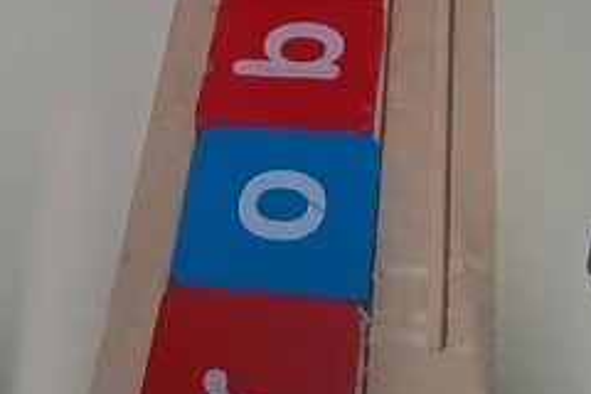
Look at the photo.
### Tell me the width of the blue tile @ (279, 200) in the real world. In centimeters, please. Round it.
3 cm

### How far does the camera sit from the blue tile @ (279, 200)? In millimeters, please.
143 mm

